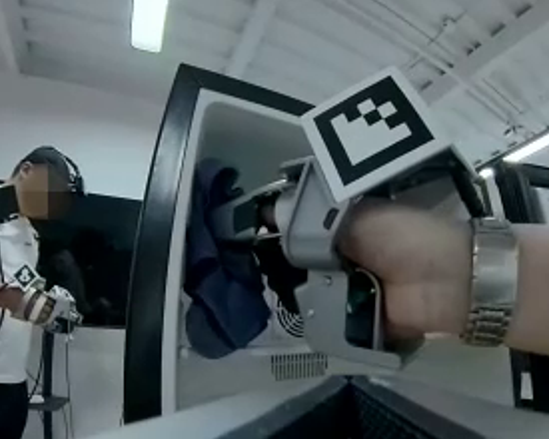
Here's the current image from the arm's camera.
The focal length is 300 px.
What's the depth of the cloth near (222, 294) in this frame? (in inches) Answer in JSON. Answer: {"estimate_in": 8.3}
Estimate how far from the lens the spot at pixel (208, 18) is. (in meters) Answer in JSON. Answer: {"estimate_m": 1.849}
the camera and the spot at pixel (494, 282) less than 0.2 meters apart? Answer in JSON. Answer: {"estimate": true}
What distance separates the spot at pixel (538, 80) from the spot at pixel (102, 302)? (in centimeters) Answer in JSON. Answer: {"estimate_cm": 363.2}
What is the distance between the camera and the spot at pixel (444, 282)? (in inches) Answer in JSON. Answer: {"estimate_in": 5.3}
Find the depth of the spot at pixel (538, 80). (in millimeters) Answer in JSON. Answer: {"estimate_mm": 1864}
